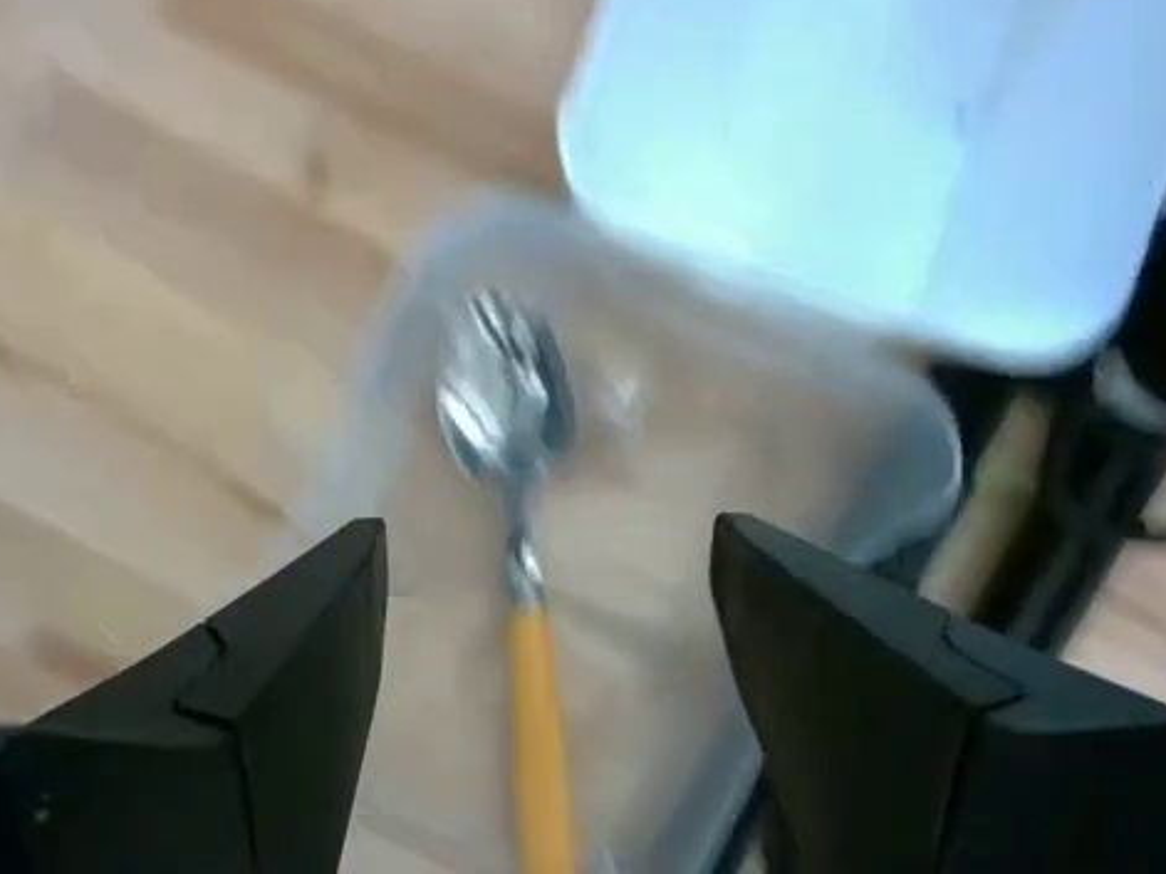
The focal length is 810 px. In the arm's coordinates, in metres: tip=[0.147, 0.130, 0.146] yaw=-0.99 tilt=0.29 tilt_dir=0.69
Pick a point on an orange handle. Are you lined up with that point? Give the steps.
Orange handle: at (540, 726)
Spot straight below the gripper: (541, 450)
Error right in the picture ≈ 0.001 m
Error up in the picture ≈ -0.090 m
Picture right, in the arm's axes = (cos(yaw), sin(yaw)) = (cos(-0.99), sin(-0.99)) = (0.549, -0.836)
Picture up, in the arm's axes = (-sin(yaw), cos(yaw)) = (0.836, 0.549)
Move = error right · picture right + error up · picture up = 0.001 · (0.549, -0.836) + (-0.090) · (0.836, 0.549) = (-0.075, -0.050) m
New position = tip + move = (0.147, 0.130) + (-0.075, -0.050) = (0.072, 0.080) m
Length of the move = √((-0.075)² + (-0.050)²) = 0.090 m
Lined up (within 0.02 m)? 0.090 ≥ 0.02, so no
